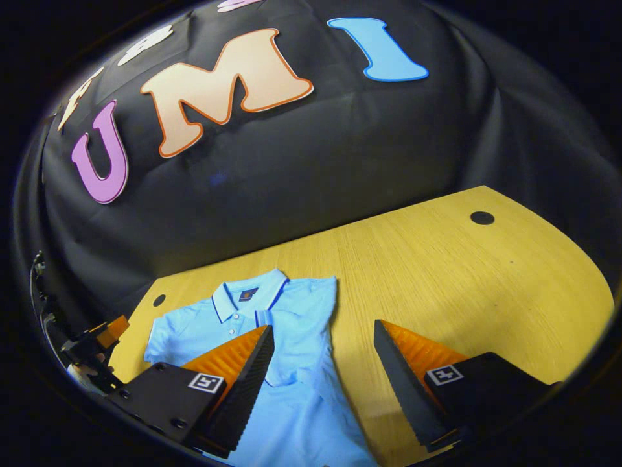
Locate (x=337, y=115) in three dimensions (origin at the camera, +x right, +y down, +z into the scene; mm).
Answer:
(49, -265, 347)

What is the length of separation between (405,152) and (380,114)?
113mm

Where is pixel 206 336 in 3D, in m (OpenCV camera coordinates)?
(-0.186, 0.201, 0.287)

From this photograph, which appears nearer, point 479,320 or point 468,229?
point 479,320

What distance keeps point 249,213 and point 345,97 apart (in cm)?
34.8

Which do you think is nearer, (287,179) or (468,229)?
(468,229)

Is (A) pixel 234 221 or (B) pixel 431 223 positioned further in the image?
(A) pixel 234 221

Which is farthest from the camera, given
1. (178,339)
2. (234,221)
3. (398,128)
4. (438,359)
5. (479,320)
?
(234,221)

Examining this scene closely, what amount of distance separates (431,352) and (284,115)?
44.0 centimetres

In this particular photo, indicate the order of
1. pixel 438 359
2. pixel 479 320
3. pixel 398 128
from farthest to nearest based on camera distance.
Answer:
pixel 398 128 > pixel 479 320 > pixel 438 359

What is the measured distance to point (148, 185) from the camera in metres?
0.373

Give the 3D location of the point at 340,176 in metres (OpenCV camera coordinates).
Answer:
(0.061, -0.136, 0.415)

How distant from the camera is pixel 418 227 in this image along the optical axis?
366mm

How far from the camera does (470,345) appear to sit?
145 millimetres

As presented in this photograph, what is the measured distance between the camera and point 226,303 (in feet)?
1.143

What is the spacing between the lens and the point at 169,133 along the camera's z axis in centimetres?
31.7

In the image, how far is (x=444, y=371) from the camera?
58mm

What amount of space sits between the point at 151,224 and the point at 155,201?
83mm

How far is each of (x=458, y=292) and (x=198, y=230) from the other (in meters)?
0.541

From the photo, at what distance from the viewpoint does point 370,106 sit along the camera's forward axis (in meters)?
0.338

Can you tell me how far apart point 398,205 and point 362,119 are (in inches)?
9.57

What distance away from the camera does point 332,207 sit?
17.86 inches

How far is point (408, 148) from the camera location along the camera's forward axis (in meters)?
0.389
